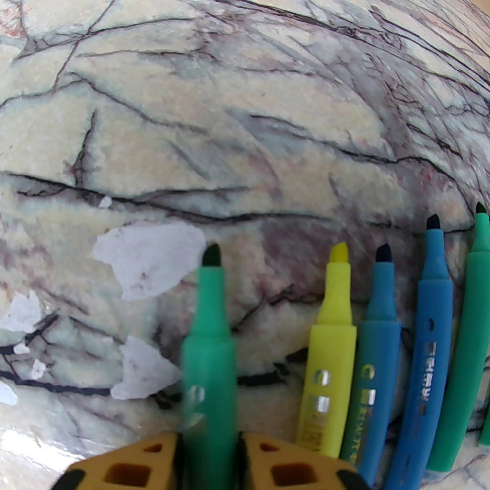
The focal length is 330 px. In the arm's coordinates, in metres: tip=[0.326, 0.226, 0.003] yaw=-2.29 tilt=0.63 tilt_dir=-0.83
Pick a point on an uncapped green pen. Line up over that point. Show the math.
Uncapped green pen: pixel (209, 355)
Where the gripper would land: (220, 420)
Error right in the picture ≈ -0.003 m
Error up in the picture ≈ 0.022 m
Picture right, in the arm's axes = (cos(yaw), sin(yaw)) = (cos(-2.29), sin(-2.29)) = (-0.659, -0.752)
Picture up, in the arm's axes = (-sin(yaw), cos(yaw)) = (0.752, -0.659)
Move = error right × picture right + error up × picture up = -0.003 × (-0.659, -0.752) + 0.022 × (0.752, -0.659) = (0.019, -0.012) m
Target = tip + move = (0.326, 0.226) + (0.019, -0.012) = (0.345, 0.214) m
Length of the move = √(0.019² + (-0.012)²) = 0.022 m
Lined up to begin with (within 0.02 m)? 0.022 ≥ 0.02, so no
